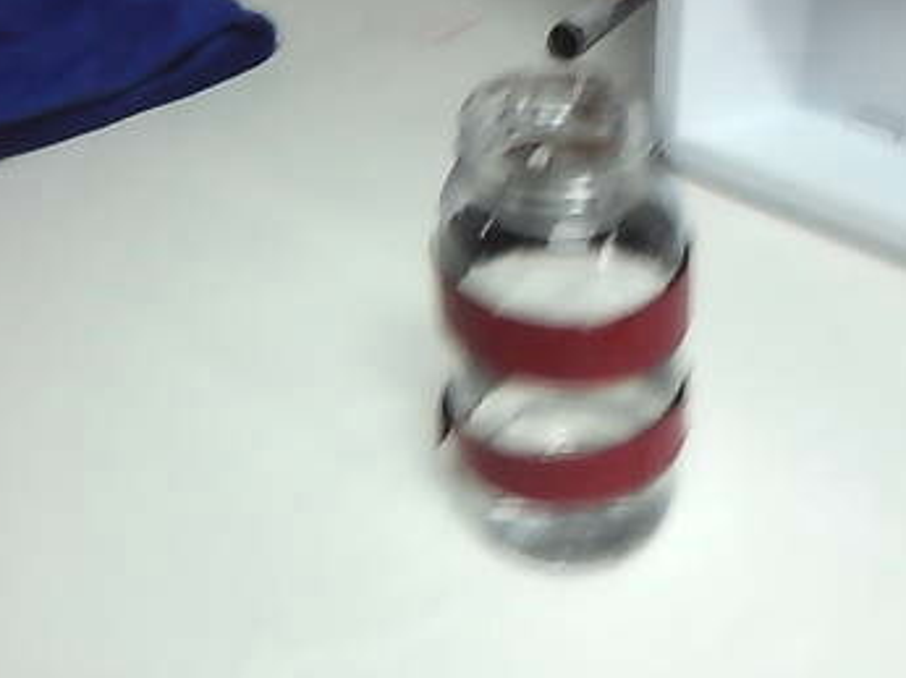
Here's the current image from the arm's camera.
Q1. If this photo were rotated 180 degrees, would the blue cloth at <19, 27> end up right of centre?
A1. Yes

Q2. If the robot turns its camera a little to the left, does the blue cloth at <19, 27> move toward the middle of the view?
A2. Yes

